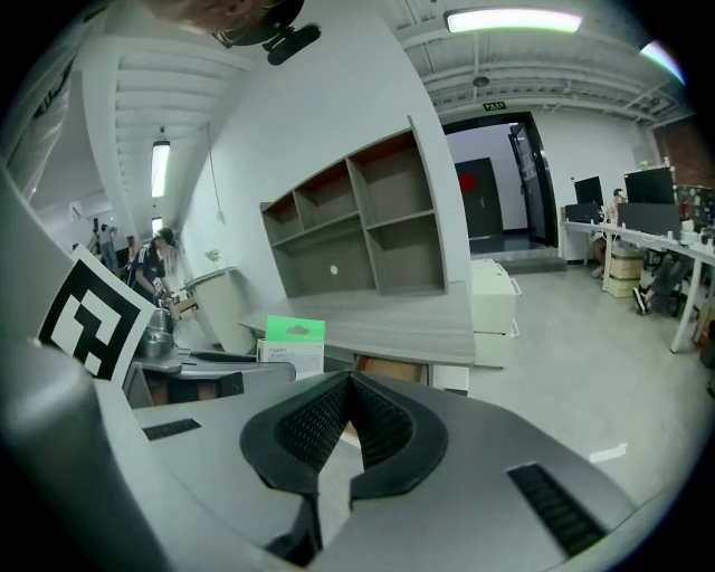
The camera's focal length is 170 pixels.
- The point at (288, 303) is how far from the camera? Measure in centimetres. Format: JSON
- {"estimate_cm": 92}
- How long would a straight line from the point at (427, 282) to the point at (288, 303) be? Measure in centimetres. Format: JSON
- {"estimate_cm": 73}
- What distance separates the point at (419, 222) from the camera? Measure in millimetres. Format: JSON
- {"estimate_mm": 610}
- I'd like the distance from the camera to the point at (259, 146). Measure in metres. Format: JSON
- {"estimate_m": 0.83}
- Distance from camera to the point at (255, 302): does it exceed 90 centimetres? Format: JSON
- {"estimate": true}
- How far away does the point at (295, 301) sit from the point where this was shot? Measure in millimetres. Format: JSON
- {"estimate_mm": 928}
